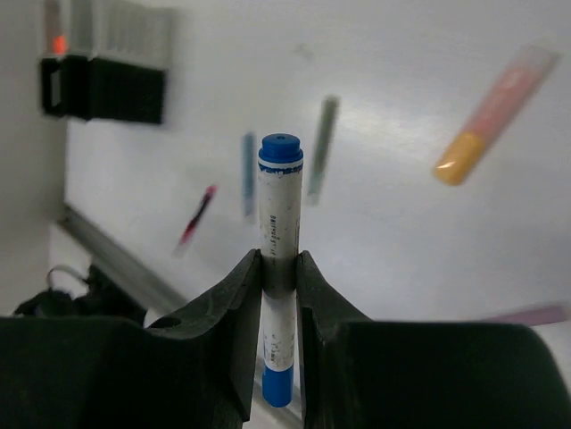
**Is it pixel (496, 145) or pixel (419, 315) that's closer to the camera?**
pixel (496, 145)

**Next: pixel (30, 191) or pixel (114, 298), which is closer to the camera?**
pixel (114, 298)

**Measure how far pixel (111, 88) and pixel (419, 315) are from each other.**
around 46.7 cm

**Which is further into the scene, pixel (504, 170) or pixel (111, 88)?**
pixel (111, 88)

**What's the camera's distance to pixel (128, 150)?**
around 58.2 cm

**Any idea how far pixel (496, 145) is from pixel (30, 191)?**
around 88.3 cm

